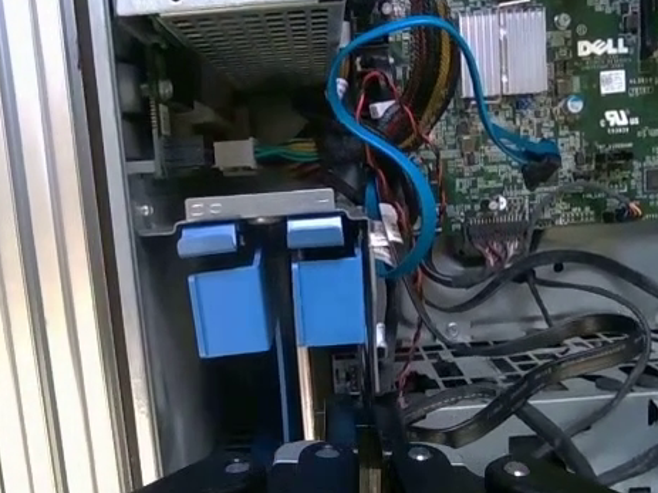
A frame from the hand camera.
**Question:** I'm trying to figure out how much farther back point (451, 172) is than point (232, 37). Any idea?
**Answer:** 12.3 centimetres

**Question:** How much more depth does point (618, 108) have than point (324, 12)?
**Answer:** 14.0 centimetres

**Question:** How far into the scene is point (448, 215), counting from the camera?
**Answer:** 30.3 centimetres

**Question:** Can you tell if point (95, 488) is more than 61 centimetres away from the camera? (yes/no)
**Answer:** no

**Question:** Guess how far point (613, 171) is from the lens.
**Answer:** 30.4 centimetres

